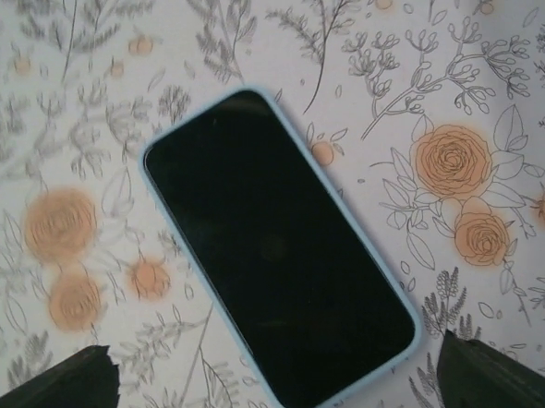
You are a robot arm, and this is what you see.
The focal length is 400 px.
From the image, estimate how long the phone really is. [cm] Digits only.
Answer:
15.0
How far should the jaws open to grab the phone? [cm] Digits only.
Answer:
7.6
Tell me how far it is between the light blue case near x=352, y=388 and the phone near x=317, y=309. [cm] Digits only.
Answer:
3.8
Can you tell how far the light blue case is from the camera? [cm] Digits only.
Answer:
17.8
